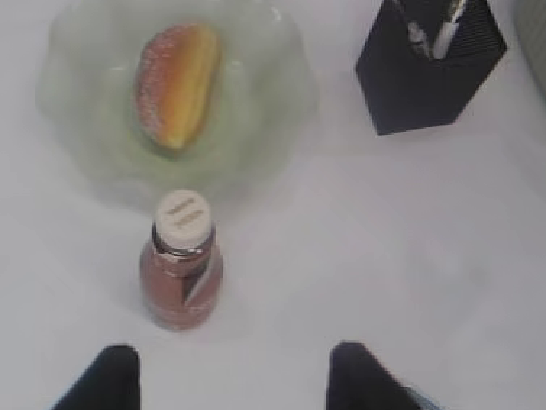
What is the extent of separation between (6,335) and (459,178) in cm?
38.4

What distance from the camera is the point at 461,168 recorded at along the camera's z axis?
0.617 m

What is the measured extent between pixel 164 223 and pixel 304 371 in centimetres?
19.9

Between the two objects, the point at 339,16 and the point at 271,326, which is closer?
the point at 271,326

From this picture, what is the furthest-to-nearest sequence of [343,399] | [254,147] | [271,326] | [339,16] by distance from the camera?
[339,16] → [254,147] → [271,326] → [343,399]

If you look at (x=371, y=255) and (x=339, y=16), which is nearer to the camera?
(x=371, y=255)

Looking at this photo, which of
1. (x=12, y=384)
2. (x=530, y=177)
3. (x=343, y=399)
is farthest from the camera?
(x=530, y=177)

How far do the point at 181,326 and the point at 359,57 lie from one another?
0.282 m

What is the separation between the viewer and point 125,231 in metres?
0.554

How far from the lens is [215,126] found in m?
0.598

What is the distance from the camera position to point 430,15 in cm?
55.3

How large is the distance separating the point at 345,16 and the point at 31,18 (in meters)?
0.285

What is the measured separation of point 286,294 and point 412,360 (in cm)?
10.5

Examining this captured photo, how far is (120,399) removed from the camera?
0.098 metres

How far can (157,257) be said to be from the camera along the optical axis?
419mm

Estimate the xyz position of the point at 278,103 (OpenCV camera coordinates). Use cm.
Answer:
(0.5, -8.4, 58.9)

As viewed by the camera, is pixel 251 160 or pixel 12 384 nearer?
pixel 12 384

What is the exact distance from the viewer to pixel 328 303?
0.553 metres

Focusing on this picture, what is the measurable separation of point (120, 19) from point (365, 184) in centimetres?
24.7

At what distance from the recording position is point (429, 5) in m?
0.557

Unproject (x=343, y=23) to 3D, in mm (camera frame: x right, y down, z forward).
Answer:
(65, -167, 665)

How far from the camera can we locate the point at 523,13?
662 millimetres

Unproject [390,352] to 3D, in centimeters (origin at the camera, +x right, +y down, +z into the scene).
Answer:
(8.8, 11.1, 54.4)
